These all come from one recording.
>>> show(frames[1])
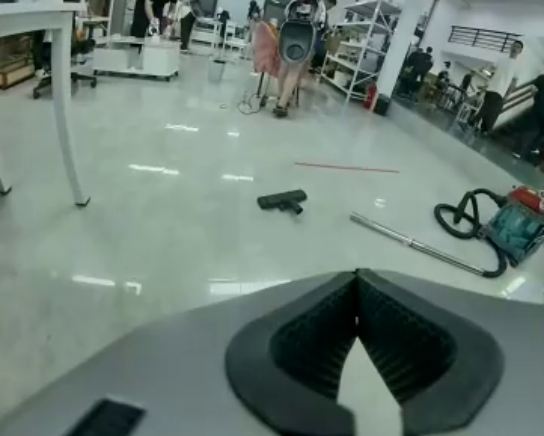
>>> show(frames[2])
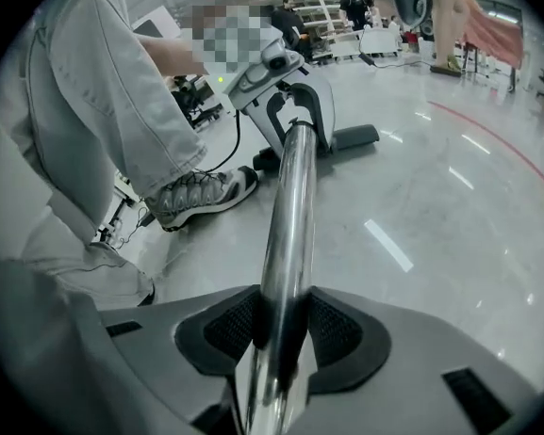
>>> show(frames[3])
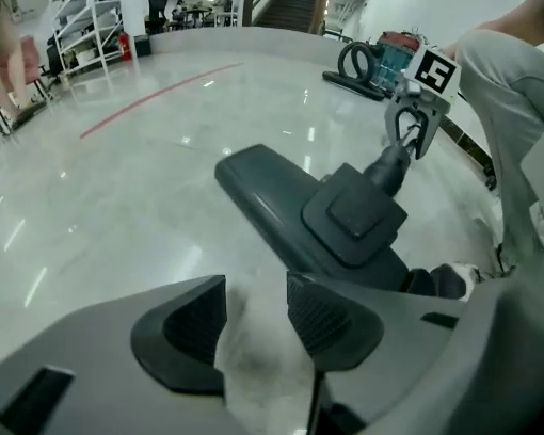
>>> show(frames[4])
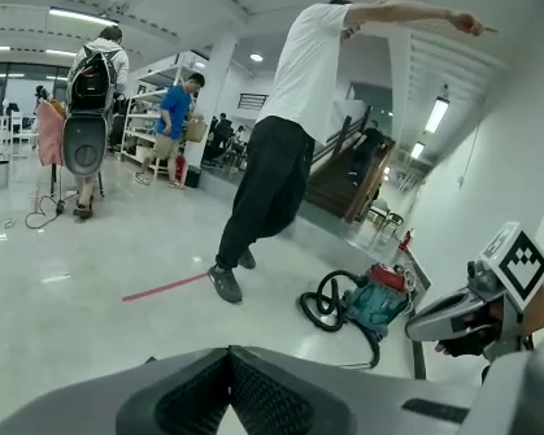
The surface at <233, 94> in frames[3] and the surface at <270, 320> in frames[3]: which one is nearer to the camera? the surface at <270, 320> in frames[3]
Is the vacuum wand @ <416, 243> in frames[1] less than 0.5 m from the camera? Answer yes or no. no
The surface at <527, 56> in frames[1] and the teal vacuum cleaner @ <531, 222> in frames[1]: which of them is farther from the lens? the surface at <527, 56> in frames[1]
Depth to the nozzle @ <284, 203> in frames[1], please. 1.12 m
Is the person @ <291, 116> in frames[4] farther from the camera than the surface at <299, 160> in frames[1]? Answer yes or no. no
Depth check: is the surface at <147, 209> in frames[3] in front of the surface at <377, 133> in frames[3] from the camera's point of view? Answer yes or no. yes
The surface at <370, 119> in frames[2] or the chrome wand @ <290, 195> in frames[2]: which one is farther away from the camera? the surface at <370, 119> in frames[2]
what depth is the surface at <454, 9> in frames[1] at 4.39 m
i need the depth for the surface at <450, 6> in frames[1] 4.36 m
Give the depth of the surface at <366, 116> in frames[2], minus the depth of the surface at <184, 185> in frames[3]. 0.12 m
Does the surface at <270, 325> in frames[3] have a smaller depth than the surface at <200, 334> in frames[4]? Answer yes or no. yes
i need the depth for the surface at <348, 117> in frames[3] 0.36 m
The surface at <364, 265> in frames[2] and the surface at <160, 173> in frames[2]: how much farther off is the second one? 0.07 m
